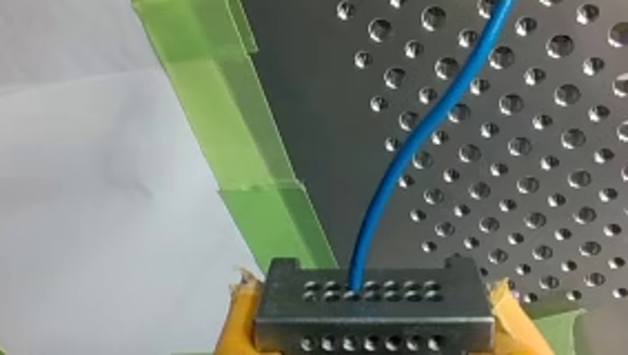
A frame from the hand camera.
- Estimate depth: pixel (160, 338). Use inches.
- 16.8 inches
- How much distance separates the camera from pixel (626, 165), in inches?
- 10.1 inches
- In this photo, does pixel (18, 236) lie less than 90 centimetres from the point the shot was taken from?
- yes
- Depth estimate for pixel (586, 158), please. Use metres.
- 0.259 metres
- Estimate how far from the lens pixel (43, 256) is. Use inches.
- 15.7 inches
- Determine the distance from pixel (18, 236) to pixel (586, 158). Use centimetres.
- 31.0 centimetres
